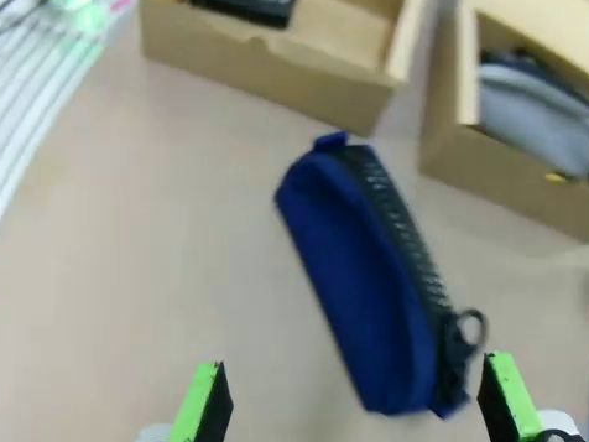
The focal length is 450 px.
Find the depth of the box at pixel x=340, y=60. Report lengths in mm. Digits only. 354
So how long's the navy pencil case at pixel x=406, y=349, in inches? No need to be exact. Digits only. 9
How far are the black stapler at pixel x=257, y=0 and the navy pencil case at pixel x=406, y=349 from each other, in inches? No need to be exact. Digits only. 15
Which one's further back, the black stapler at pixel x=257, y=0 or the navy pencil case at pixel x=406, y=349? black stapler
